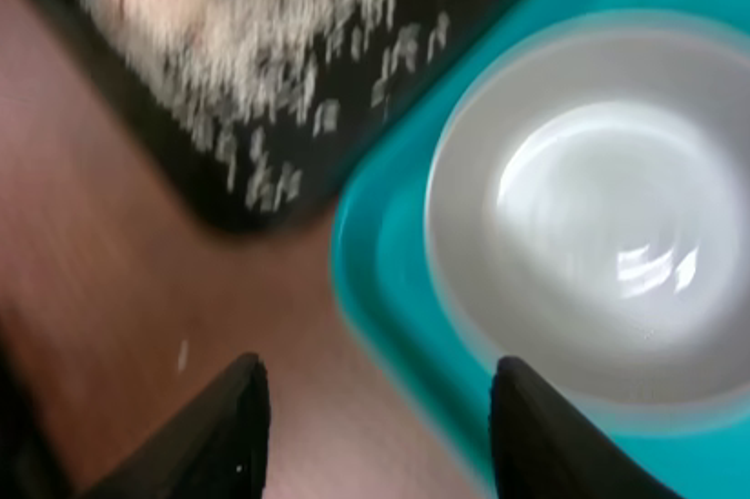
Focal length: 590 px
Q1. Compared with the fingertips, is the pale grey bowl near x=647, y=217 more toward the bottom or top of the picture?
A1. top

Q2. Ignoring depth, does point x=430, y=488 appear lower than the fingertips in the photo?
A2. yes

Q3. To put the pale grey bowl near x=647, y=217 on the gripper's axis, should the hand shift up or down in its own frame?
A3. down

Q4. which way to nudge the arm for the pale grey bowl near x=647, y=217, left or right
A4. right

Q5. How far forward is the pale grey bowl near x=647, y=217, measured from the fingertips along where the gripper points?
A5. 11.5 centimeters

